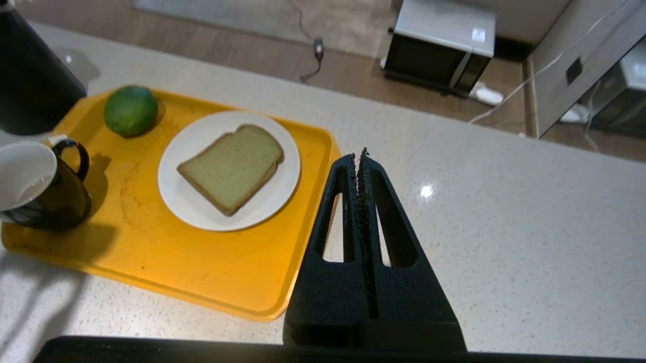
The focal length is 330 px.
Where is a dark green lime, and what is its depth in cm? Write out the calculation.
Position in the image: (130, 110)
Opposite edges: (110, 130), (152, 93)
Apparent size = sqrt((152 - 110)**2 + (130 - 93)**2) = 56 px
True size ~ 8.1 cm
Depth = focal length * true size / apparent size = 330 * 8.1 / 56 = 47.7 cm
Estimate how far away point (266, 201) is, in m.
0.455
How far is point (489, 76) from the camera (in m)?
1.895
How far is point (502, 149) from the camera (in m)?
0.538
